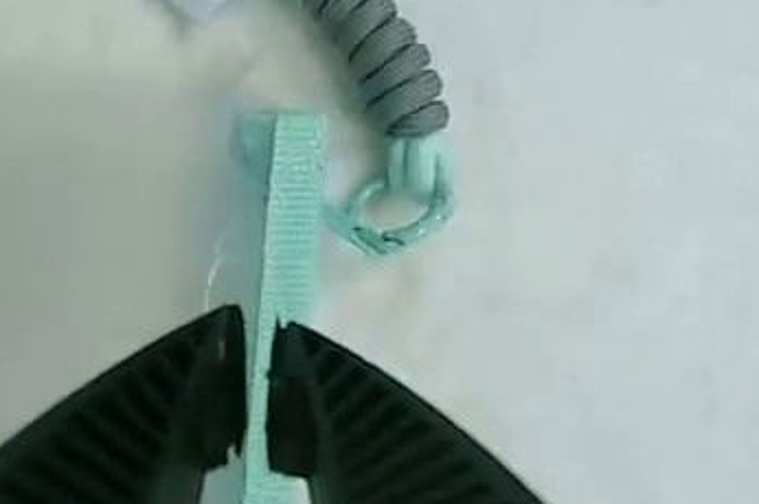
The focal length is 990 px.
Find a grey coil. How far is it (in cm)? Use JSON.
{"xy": [398, 84], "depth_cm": 21.1}
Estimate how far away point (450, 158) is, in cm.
22.0
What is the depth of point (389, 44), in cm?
21.0
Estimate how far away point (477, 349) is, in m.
0.216
